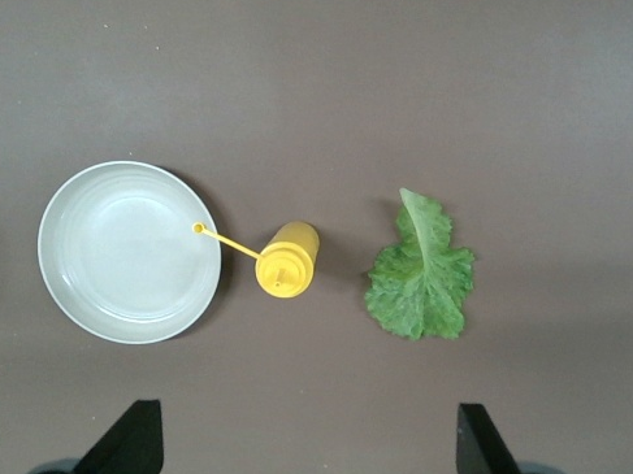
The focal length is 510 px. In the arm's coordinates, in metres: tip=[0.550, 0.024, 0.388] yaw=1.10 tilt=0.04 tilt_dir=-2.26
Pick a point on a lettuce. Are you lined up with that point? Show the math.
Lettuce: at (423, 275)
Where the gripper would land: (346, 248)
Gap right in the picture ≈ 0.081 m
Gap up in the picture ≈ -0.026 m
Picture right, in the arm's axes = (cos(yaw), sin(yaw)) = (cos(1.10), sin(1.10)) = (0.454, 0.891)
Picture up, in the arm's axes = (-sin(yaw), cos(yaw)) = (-0.891, 0.454)
Move = gap right * picture right + gap up * picture up = 0.081 * (0.454, 0.891) + (-0.026) * (-0.891, 0.454) = (0.060, 0.060) m
New position = tip + move = (0.550, 0.024) + (0.060, 0.060) = (0.610, 0.084) m
Distance to move = sqrt(0.060^2 + 0.060^2) = 0.085 m
Lined up (within 0.02 m)? 0.085 >= 0.02, so no
